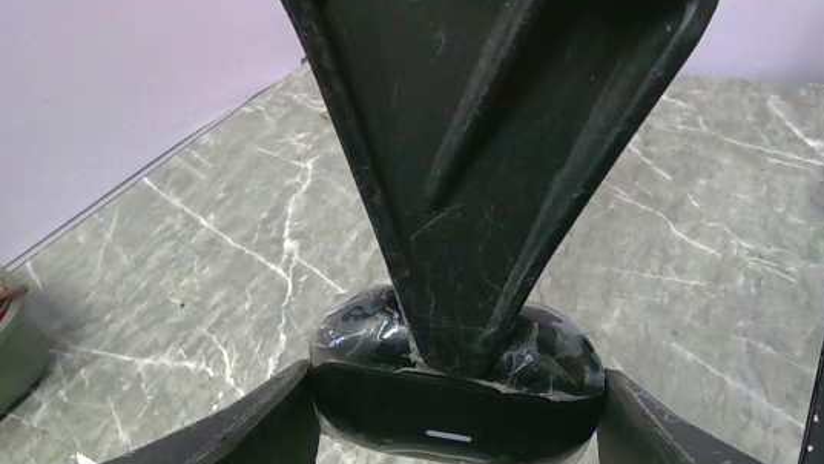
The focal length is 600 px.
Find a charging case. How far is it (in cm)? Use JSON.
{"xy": [507, 358], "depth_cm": 12.3}
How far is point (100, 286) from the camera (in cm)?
54.9
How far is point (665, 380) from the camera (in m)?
0.373
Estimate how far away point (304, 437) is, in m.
0.129
